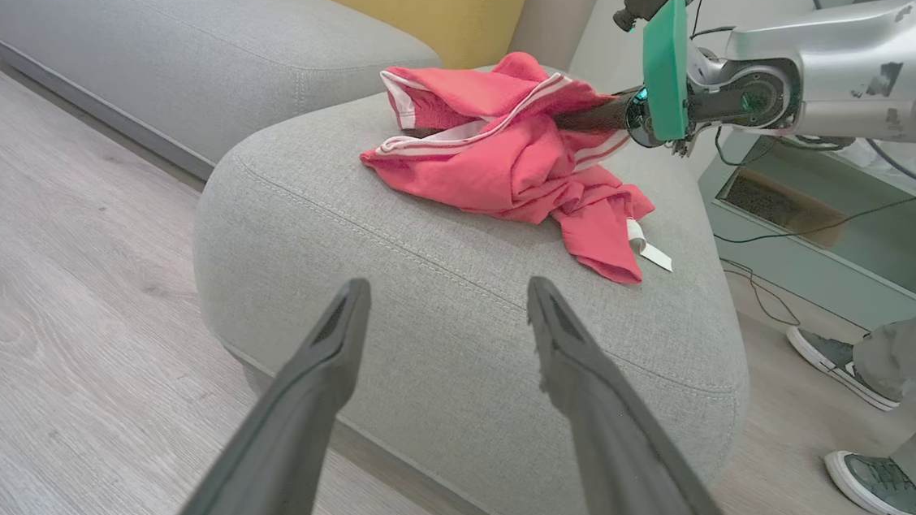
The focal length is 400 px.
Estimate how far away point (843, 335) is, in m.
1.13
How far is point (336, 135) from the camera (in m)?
0.41
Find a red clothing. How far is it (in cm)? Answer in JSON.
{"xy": [502, 157], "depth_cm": 31.9}
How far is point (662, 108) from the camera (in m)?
0.30
